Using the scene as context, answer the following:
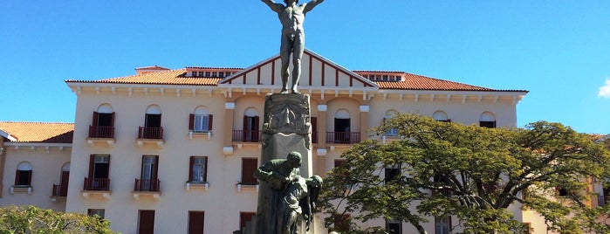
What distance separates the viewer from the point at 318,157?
110 ft

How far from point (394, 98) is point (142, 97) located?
14798 mm

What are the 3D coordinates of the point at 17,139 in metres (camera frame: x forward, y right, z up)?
(36.62, -17.82, -1.38)

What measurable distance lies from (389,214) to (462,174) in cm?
387

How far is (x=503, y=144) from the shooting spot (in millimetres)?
23578

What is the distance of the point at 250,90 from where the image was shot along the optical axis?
33.9 meters

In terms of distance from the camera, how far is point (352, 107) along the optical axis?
114ft

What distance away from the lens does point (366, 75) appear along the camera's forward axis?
37656mm

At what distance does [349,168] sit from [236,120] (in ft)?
37.2

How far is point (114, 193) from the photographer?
3325 centimetres

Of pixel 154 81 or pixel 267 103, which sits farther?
pixel 154 81

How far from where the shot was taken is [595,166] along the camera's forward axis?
22.0 meters

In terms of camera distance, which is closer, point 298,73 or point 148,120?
point 298,73

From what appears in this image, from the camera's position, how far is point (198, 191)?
33.4 m

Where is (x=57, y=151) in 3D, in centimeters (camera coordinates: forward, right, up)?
(3641, -1530, -213)

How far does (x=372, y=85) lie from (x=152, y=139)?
42.5ft

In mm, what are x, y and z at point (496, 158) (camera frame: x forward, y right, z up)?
(21922, 7134, -1540)

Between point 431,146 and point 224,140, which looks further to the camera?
point 224,140

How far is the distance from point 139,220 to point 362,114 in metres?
14.0

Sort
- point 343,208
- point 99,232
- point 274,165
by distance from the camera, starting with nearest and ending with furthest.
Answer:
1. point 274,165
2. point 99,232
3. point 343,208

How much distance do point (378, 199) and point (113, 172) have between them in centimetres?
1795

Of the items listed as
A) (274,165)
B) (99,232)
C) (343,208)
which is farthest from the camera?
(343,208)

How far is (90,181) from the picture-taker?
33062mm
